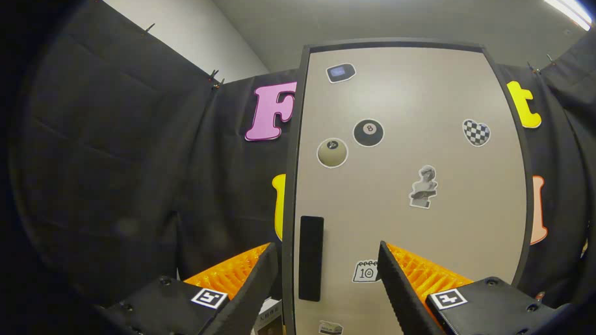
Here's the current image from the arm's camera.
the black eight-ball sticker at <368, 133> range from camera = 279 millimeters
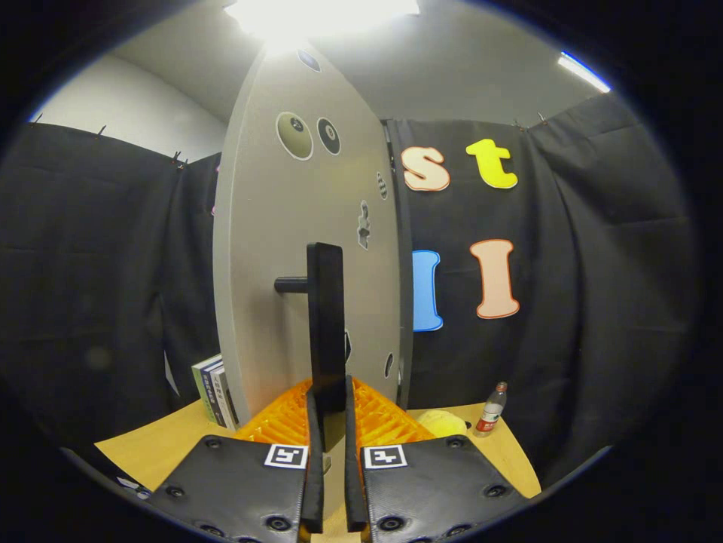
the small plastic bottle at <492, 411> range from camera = 509 millimeters
